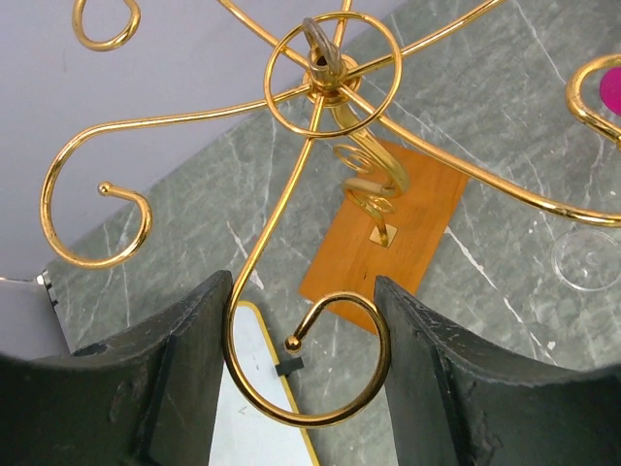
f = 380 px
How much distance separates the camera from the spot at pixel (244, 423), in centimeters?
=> Roughly 39.0 cm from the viewpoint.
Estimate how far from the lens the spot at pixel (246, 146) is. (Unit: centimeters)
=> The camera is 52.8 cm from the spot at pixel (246, 146).
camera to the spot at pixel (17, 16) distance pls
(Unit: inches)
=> I'd estimate 11.8 in.
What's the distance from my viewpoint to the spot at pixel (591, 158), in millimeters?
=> I'd say 418 mm.
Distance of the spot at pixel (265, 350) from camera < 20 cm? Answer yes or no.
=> no
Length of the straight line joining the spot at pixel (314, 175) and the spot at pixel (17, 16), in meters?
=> That's roughly 0.322 m.
